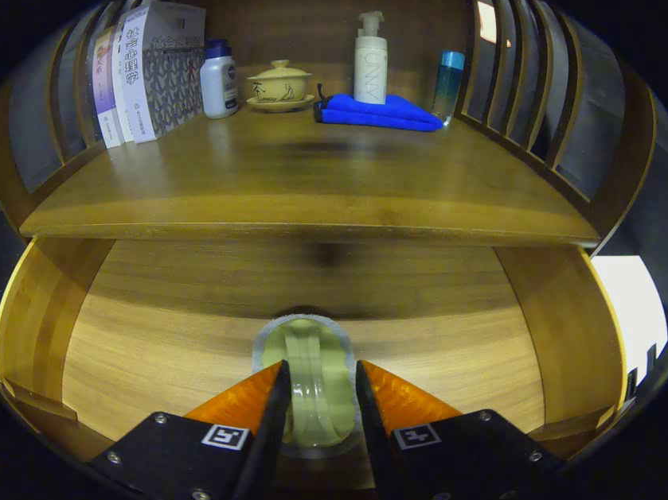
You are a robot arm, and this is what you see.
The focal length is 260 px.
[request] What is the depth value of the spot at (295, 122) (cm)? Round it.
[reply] 25 centimetres.
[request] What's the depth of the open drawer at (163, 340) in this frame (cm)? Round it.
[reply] About 17 centimetres.
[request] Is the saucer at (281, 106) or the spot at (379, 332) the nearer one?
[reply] The spot at (379, 332) is the nearer one.
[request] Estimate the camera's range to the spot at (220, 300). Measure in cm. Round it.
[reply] 21 centimetres from the camera.
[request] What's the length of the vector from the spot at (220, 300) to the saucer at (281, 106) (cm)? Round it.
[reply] ~26 centimetres
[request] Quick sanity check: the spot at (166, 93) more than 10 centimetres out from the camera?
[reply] Yes
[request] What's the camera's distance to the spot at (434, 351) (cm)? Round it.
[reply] Estimated at 19 centimetres.
